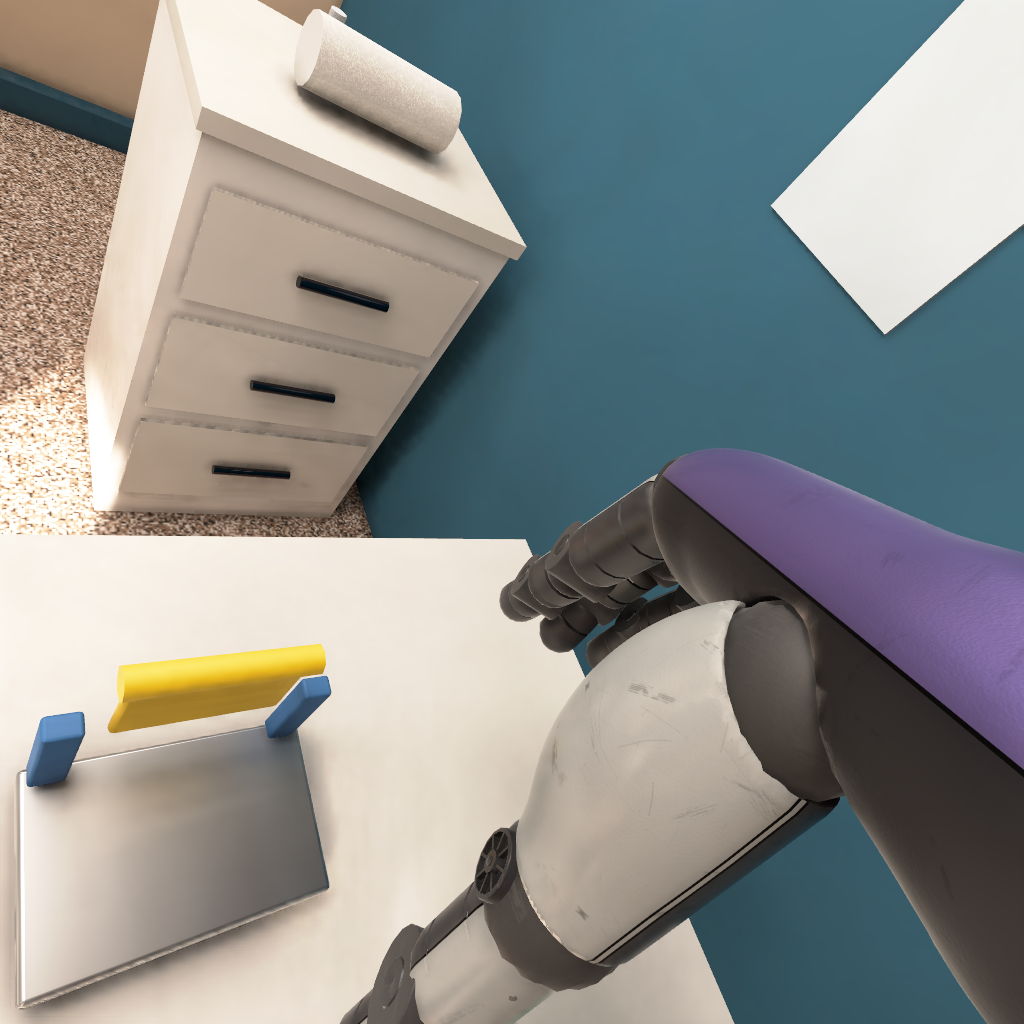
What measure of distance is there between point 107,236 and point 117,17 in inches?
25.22

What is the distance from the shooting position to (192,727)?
380 millimetres

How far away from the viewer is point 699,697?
120mm

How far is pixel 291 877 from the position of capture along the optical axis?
345 mm

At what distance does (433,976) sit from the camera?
0.538 feet

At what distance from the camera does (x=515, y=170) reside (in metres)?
1.305

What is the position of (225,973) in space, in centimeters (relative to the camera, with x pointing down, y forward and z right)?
(23.8, 32.2, -14.7)

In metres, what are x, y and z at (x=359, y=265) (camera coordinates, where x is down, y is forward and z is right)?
(-0.406, 1.030, -0.251)

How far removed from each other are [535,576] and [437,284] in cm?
93.8

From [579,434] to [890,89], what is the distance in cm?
63.2

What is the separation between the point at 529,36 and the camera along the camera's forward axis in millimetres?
1287

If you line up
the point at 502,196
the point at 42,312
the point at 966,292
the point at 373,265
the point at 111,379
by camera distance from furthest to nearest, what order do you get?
the point at 42,312 > the point at 502,196 > the point at 111,379 > the point at 373,265 > the point at 966,292

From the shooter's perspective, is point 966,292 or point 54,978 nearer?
point 54,978

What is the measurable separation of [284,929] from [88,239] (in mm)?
1987

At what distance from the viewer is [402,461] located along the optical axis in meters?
1.595

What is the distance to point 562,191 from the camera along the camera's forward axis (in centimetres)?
119.9

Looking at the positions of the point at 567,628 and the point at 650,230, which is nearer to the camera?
the point at 567,628

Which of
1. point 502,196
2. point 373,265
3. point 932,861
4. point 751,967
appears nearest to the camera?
point 932,861

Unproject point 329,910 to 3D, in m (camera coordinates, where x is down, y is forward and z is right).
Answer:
(0.233, 0.365, -0.106)

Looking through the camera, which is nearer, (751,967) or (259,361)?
(751,967)

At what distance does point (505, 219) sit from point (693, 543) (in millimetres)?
1113

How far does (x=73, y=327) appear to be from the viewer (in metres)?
1.532

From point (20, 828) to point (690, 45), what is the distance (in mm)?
1245
